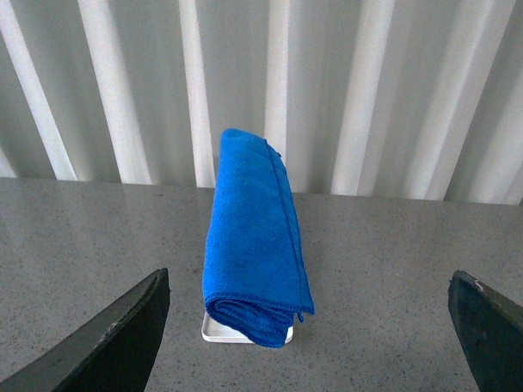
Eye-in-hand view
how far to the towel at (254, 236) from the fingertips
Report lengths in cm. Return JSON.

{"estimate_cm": 23.7}

